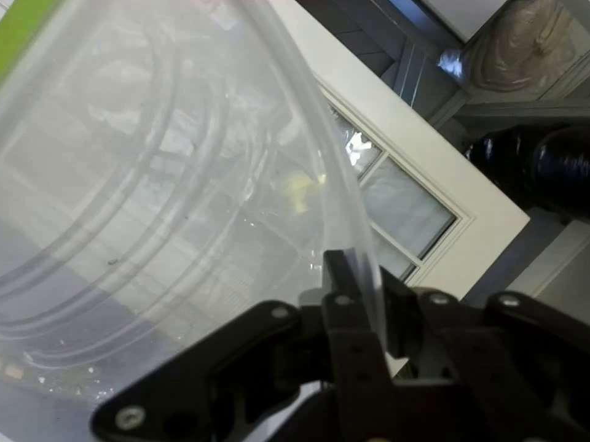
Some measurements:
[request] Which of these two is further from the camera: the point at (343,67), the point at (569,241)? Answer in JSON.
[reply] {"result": "point at (569,241)"}
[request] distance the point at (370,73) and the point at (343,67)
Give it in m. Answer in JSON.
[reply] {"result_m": 0.08}
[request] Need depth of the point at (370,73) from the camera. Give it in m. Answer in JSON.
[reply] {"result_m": 1.24}
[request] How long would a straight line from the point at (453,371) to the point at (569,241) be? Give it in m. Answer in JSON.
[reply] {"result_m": 2.02}
